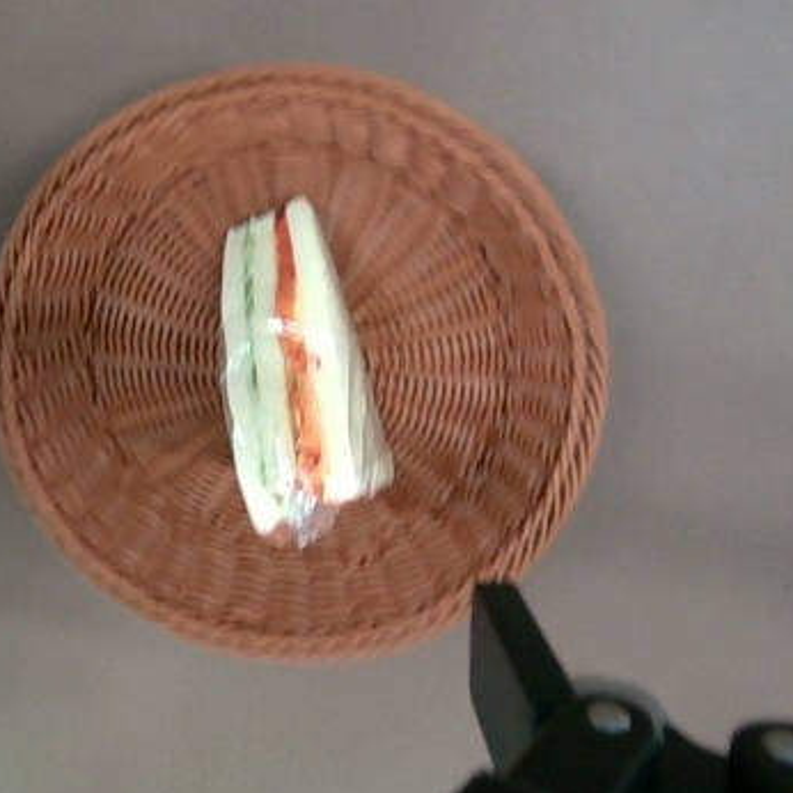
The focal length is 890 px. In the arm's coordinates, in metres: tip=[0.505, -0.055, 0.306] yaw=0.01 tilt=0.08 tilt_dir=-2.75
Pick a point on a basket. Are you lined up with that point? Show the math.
Basket: at (466, 278)
Where the gripper would land: (335, 322)
Gap right in the image ≈ 0.061 m
Gap up in the image ≈ 0.008 m
Image right, in the arm's axes = (cos(yaw), sin(yaw)) = (cos(0.01), sin(0.01)) = (1.000, 0.010)
Image up, in the arm's axes = (-sin(yaw), cos(yaw)) = (-0.010, 1.000)
Move = gap right × image right + gap up × image up = 0.061 × (1.000, 0.010) + 0.008 × (-0.010, 1.000) = (0.061, 0.009) m
Target = tip + move = (0.505, -0.055) + (0.061, 0.009) = (0.566, -0.046) m
Length of the move = √(0.061² + 0.009²) = 0.062 m
Lined up (within 0.02 m)? 0.062 ≥ 0.02, so no
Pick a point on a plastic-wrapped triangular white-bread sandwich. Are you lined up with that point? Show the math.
Plastic-wrapped triangular white-bread sandwich: at (308, 441)
Where the gripper would land: (335, 322)
Gap right in the image ≈ -0.008 m
Gap up in the image ≈ -0.041 m
Image right, in the arm's axes = (cos(yaw), sin(yaw)) = (cos(0.01), sin(0.01)) = (1.000, 0.010)
Image up, in the arm's axes = (-sin(yaw), cos(yaw)) = (-0.010, 1.000)
Move = gap right × image right + gap up × image up = -0.008 × (1.000, 0.010) + (-0.041) × (-0.010, 1.000) = (-0.008, -0.041) m
Target = tip + move = (0.505, -0.055) + (-0.008, -0.041) = (0.497, -0.096) m
Length of the move = √((-0.008)² + (-0.041)²) = 0.042 m
Lined up (within 0.02 m)? 0.042 ≥ 0.02, so no
